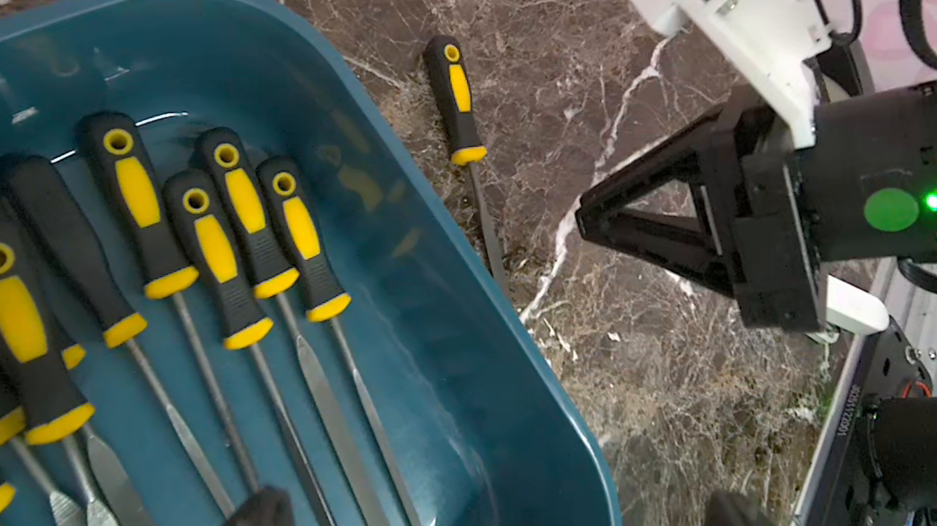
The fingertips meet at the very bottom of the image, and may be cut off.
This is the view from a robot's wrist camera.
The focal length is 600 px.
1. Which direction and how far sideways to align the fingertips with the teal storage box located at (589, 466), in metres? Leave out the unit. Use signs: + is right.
0.032
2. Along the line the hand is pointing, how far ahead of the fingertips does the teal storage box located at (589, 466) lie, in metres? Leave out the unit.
0.085
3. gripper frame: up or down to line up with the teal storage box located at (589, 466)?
down
